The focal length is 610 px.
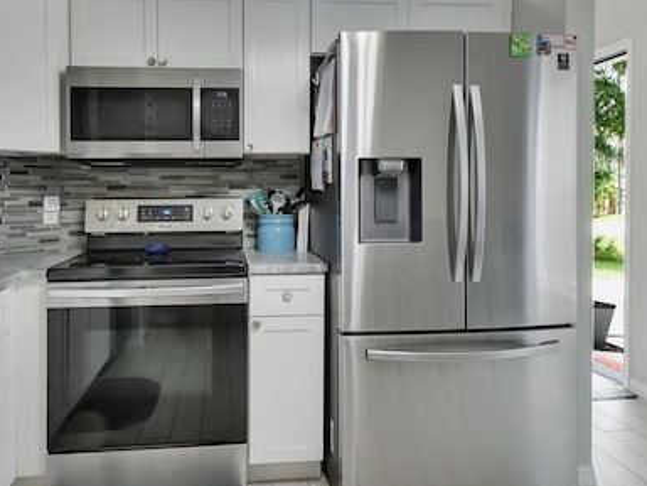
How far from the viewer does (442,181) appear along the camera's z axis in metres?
2.31

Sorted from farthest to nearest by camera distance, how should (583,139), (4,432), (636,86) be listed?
(636,86) > (583,139) > (4,432)

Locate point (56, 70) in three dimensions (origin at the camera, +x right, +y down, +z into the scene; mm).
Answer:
(-1129, -727, 2551)

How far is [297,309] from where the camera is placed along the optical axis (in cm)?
247

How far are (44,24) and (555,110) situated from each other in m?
2.07

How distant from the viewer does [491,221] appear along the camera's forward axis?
2.34m

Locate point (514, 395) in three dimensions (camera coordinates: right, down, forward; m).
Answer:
(0.73, 0.59, 2.37)

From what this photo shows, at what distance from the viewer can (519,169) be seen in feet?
7.77

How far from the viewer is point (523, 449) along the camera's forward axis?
93.4 inches

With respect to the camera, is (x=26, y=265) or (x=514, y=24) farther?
(x=514, y=24)

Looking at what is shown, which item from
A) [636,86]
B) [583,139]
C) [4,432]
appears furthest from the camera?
[636,86]

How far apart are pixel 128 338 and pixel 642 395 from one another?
306 centimetres

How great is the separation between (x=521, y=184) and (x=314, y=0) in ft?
4.13

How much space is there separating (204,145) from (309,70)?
60cm

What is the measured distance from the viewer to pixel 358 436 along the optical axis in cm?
228

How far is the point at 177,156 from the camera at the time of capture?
2.64 meters

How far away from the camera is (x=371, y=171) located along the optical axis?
2316 mm

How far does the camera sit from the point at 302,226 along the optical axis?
299cm

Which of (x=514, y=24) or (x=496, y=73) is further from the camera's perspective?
(x=514, y=24)

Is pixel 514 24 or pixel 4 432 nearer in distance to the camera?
pixel 4 432

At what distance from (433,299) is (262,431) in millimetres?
879

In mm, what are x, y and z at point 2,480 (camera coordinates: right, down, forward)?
(-1152, 849, 2077)

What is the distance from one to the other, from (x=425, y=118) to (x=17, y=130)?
1.61m
